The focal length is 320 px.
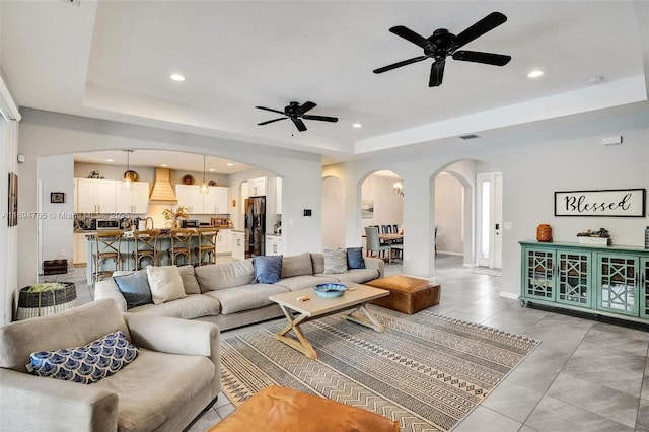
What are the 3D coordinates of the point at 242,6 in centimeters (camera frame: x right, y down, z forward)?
(-59, -151, 233)

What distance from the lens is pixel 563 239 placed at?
15.8 feet

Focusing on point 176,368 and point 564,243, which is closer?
point 176,368

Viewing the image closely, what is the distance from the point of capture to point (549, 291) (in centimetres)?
462

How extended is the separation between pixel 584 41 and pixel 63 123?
5815mm

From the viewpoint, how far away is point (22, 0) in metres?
1.88

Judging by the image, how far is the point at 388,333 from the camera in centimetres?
378

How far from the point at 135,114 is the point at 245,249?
549 centimetres

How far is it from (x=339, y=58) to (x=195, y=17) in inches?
51.3

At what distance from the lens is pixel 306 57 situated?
122 inches

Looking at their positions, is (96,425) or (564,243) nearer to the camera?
(96,425)

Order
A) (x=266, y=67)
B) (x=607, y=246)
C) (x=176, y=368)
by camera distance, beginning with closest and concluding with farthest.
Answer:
(x=176, y=368) → (x=266, y=67) → (x=607, y=246)

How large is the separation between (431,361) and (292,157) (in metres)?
4.69

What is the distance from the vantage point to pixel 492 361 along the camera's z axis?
10.1ft

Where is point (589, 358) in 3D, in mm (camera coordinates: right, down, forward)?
(2584, 1389, 3146)

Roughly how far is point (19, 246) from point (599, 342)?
6.80 m

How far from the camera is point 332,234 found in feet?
32.8

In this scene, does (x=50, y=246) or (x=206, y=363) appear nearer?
(x=206, y=363)

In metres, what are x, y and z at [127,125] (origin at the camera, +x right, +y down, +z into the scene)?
(-2.83, -1.30, 4.63)

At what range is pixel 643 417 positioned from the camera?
2246 mm

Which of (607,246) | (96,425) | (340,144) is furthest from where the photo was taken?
(340,144)

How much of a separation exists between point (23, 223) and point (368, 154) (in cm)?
559

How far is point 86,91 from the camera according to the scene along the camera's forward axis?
3.81 m
